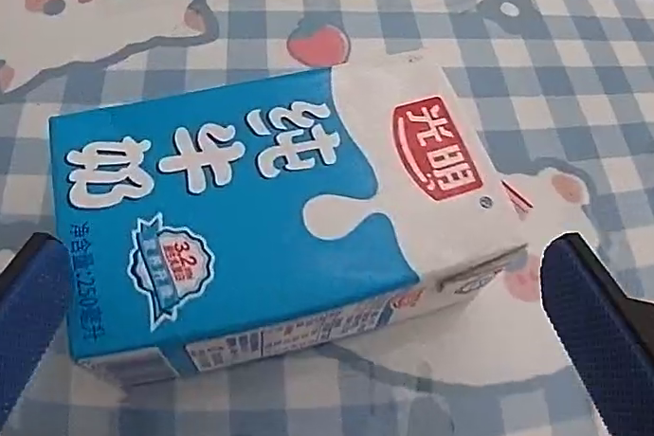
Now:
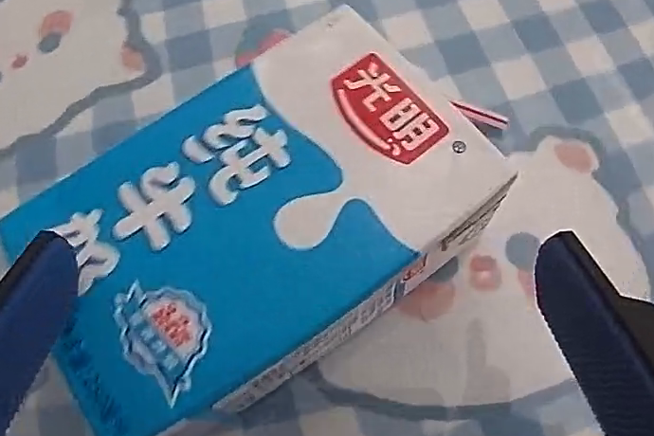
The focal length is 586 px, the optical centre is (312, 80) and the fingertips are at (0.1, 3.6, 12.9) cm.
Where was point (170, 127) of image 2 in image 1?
[236, 96]
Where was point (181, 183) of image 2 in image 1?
[233, 145]
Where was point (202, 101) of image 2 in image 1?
[274, 84]
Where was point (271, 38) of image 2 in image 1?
[324, 34]
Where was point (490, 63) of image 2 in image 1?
[509, 96]
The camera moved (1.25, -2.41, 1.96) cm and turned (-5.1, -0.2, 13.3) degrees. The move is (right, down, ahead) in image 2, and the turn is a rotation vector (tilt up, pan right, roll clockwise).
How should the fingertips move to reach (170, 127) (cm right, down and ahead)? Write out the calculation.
Match in image 1: (236, 96)
Lens distortion: small
Without the rotation = (236, 96) rotated by (5.1, 0.2, -13.3) degrees = (238, 61)
Parallax in x = 238 - 170 = 68 px
Pixels from centre = 238 - 312 = -74 px
Depth = (focal length * move right - pixels from centre * move ahead) / parallax = (586 * 1.25 - (-74) * 1.96) / 68 = (732.5 - (-145.04)) / 68 = 877.54 / 68 = 12.9 cm
Right of the camera = (x - centre x) * depth / focal length = (170 - 312) * 12.9 / 586 = -3.1 cm
Down from the camera = (y - centre y) * depth / focal length = (127 - 80) * 12.9 / 586 = 1.0 cm
From the fingertips = (right, down, depth) - fingertips = (-3.1, 1.0, 12.9) - (0.1, 3.6, 12.9) = (-3.2, -2.6, 0.0) cm
Between the fingers? no
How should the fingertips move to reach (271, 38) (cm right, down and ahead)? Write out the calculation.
Match in image 1: (324, 34)
Lens distortion: small
Without the rotation = (324, 34) rotated by (5.1, 0.2, -13.3) degrees = (309, -20)
Parallax in y = -20 - 38 = -58 px
Pixels from centre = -20 - 80 = -100 px
Depth = (focal length * move down - pixels from centre * move ahead) / parallax = (586 * (-2.41) - (-100) * 1.96) / (-58) = (-1412.26 - (-196)) / (-58) = -1216.26 / (-58) = 21.0 cm
Right of the camera = (x - centre x) * depth / focal length = (271 - 312) * 21.0 / 586 = -1.5 cm
Down from the camera = (y - centre y) * depth / focal length = (38 - 80) * 21.0 / 586 = -1.5 cm
From the fingertips = (right, down, depth) - fingertips = (-1.5, -1.5, 21.0) - (0.1, 3.6, 12.9) = (-1.6, -5.1, 8.1) cm
Between the fingers? no
